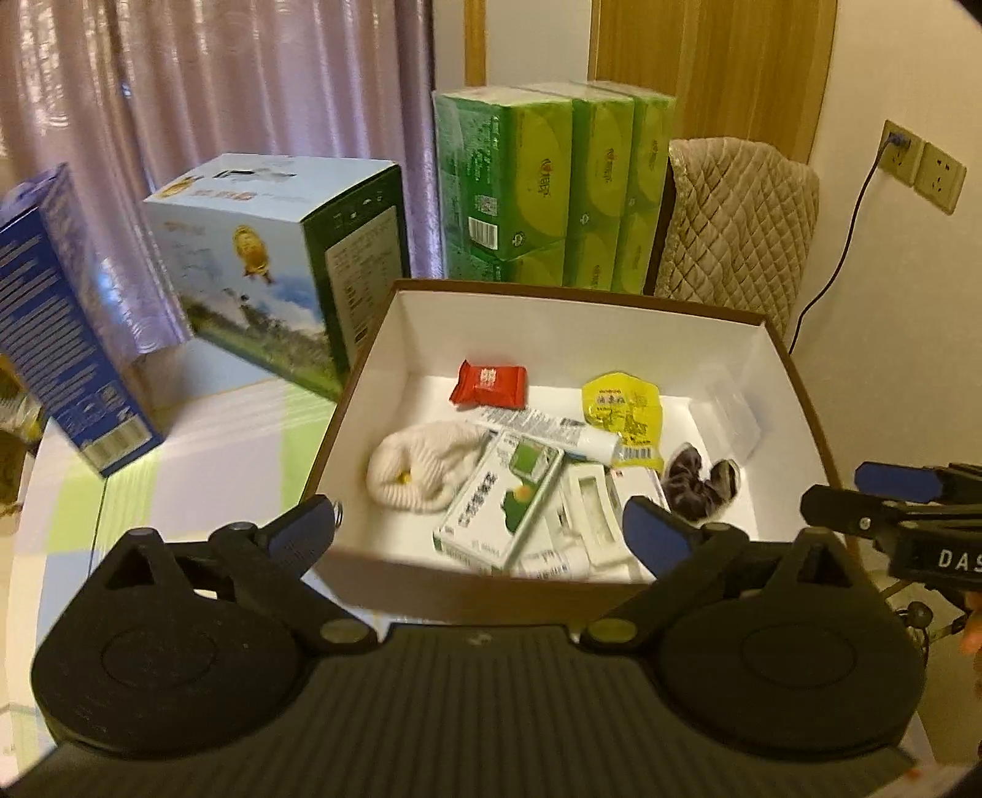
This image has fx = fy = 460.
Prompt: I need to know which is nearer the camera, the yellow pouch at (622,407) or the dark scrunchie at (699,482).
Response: dark scrunchie

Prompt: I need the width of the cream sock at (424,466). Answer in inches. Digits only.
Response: 2.8

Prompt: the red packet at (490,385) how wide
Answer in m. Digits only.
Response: 0.037

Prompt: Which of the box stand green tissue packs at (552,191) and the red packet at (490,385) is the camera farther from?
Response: red packet

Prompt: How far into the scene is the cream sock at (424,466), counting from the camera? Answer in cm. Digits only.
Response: 33.3

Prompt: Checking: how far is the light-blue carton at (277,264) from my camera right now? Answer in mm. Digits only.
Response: 328

